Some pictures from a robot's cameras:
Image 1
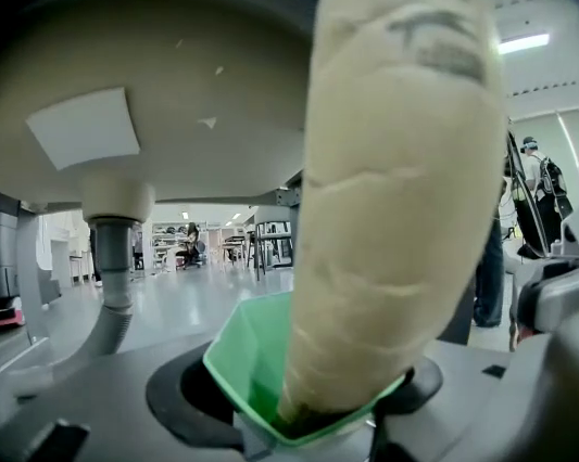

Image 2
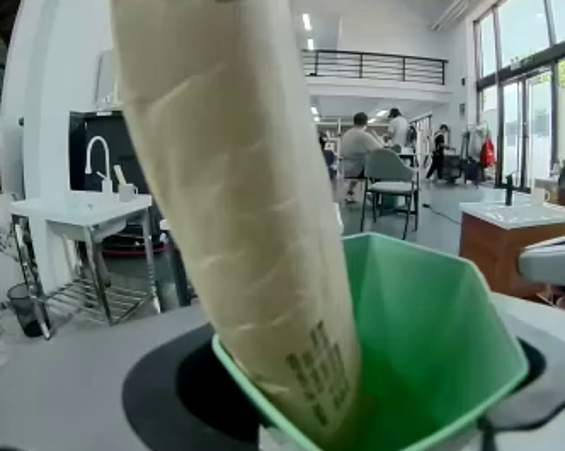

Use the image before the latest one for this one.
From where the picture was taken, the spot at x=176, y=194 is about 18.1cm away.
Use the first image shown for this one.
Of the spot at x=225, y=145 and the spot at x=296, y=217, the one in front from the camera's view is the spot at x=225, y=145.
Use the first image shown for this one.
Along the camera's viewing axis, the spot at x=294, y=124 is 13.3cm out.
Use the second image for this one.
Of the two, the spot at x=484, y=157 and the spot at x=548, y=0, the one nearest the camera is the spot at x=548, y=0.
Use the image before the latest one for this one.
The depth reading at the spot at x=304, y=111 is 12.2cm.
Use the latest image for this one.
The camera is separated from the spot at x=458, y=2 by 361.0cm.
